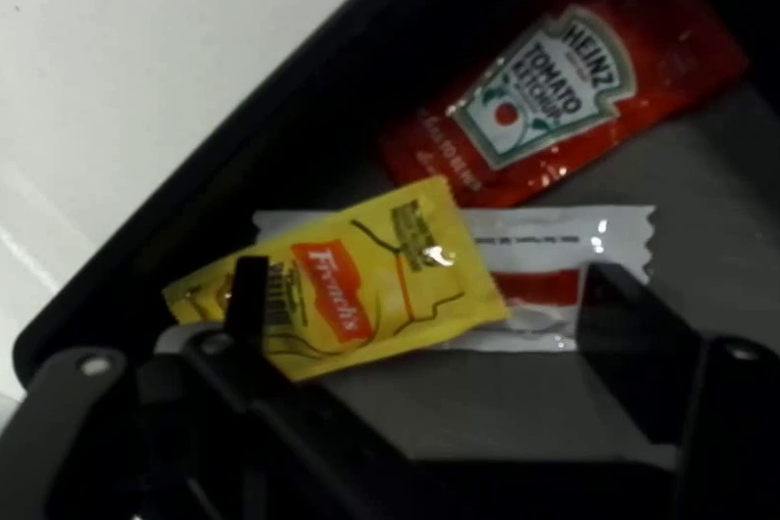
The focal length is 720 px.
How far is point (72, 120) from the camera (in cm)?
19.9
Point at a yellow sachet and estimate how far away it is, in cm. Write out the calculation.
Pixel: (382, 288)
Endpoints: (306, 225), (358, 363)
Apparent span = sqrt((358 - 306)^2 + (363 - 225)^2) = 147 px
Real span ≈ 3.3 cm
Distance = focal length * real span / apparent span = 720 * 3.3 / 147 = 16.2 cm
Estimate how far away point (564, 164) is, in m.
0.156
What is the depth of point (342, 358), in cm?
16.0
